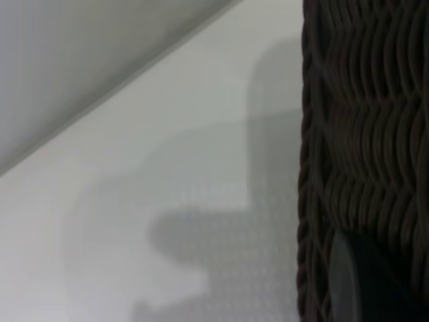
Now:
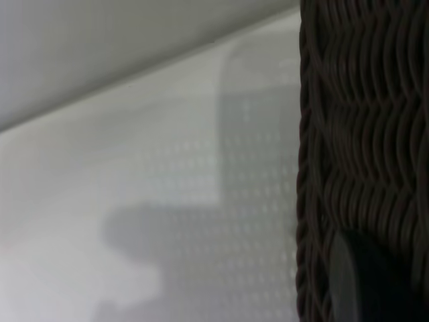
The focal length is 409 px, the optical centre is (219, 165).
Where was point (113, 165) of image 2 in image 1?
out of view
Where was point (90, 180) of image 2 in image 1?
out of view
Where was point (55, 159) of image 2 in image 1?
out of view
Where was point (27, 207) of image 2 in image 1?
out of view
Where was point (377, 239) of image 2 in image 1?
on the gripper
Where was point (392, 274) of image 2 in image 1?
on the gripper
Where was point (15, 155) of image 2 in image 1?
out of view
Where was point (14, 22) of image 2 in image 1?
out of view
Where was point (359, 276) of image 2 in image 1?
on the gripper
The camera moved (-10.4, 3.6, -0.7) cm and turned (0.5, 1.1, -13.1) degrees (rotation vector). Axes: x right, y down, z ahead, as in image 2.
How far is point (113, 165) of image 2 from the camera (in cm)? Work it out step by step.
Match in image 1: out of view, so can't triangulate
Estimated depth ~ 26.6 cm
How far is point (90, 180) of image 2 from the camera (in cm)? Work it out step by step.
Match in image 1: out of view, so can't triangulate
Estimated depth ~ 26.5 cm
